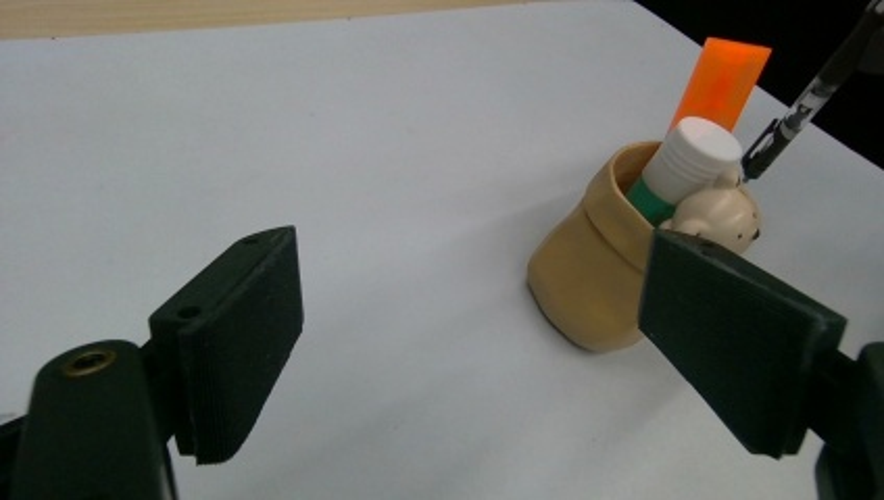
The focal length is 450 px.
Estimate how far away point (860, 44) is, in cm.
20.4
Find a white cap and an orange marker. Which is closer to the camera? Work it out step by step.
White cap: at (701, 151), depth ≈ 16.5 cm
Orange marker: at (732, 61), depth ≈ 18.6 cm
Compare the depths: 16.5 < 18.6
Answer: white cap
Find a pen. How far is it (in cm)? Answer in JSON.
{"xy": [845, 59], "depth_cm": 21.0}
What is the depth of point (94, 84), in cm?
26.0
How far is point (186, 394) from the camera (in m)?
0.066
